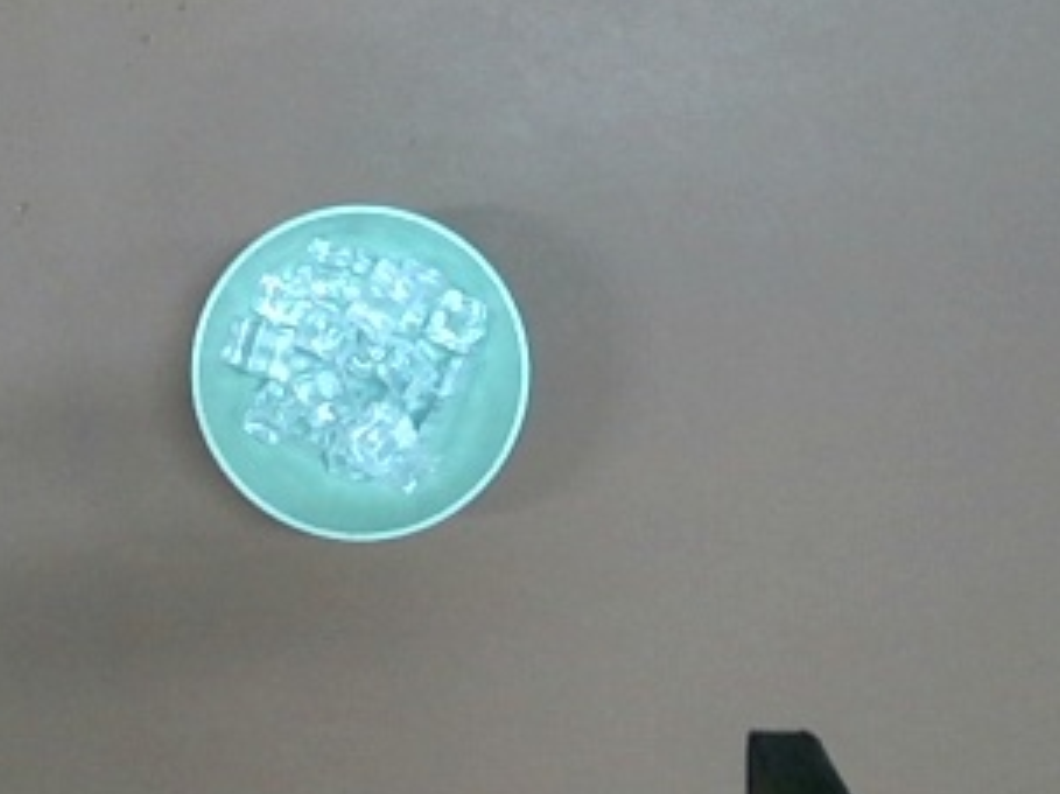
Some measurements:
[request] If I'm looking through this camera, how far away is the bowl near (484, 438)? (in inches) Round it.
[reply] about 22 in
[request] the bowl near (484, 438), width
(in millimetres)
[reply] about 138 mm
